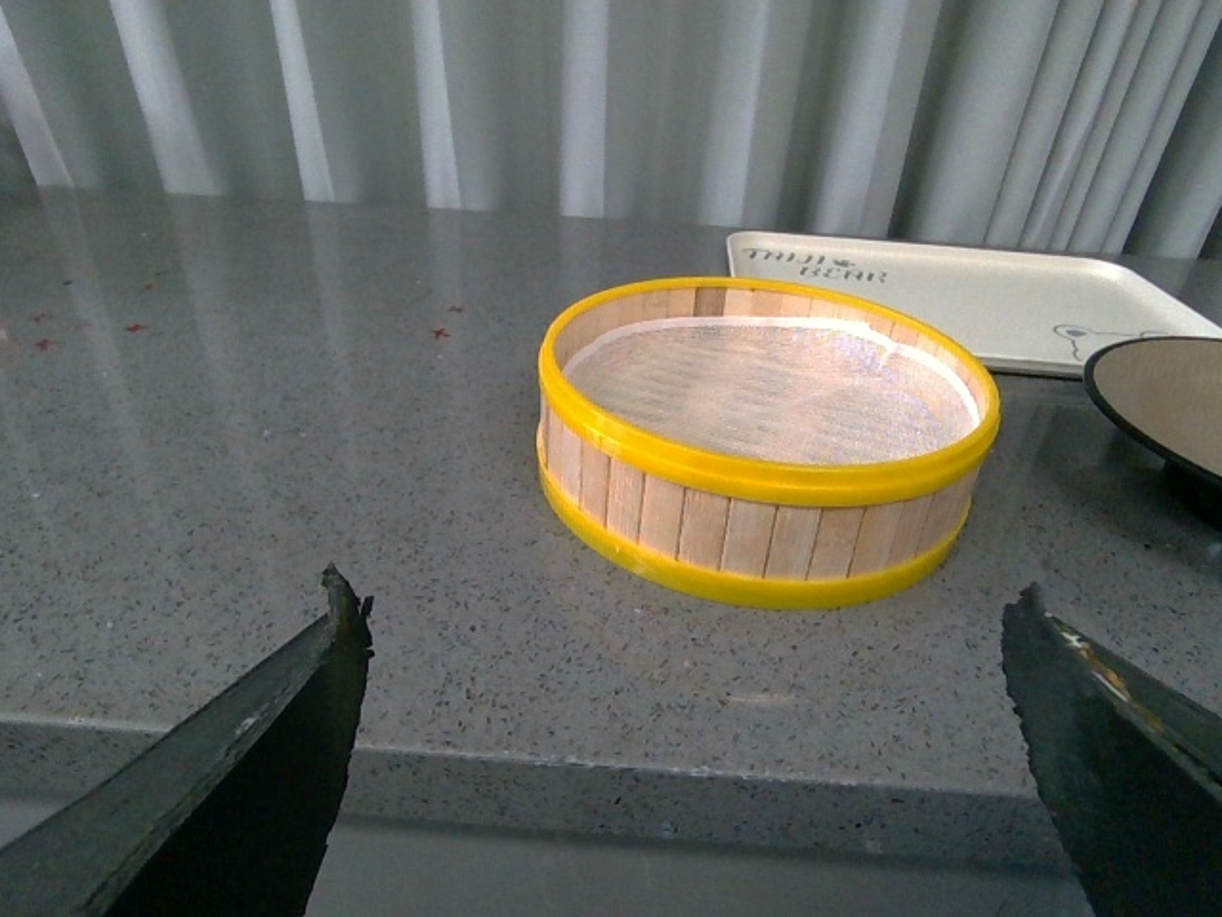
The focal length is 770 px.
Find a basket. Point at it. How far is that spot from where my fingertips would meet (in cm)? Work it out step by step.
Where the fingertips would meet: at (676, 631), depth ~ 10.2 cm
Basket: at (736, 526), depth ~ 29.4 cm
Forward = object depth - fingertip depth = 29.4 - 10.2 = 19.2 cm
Right of the fingertips ~ 4.0 cm
Down from the fingertips ~ 0.0 cm
Distance = sqrt(forward**2 + right**2 + down**2) = sqrt(19.2**2 + 4.0**2 + 0.0**2) = 19.6 cm
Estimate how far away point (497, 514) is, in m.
0.36
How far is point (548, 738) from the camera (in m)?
0.26
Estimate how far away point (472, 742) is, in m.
0.25
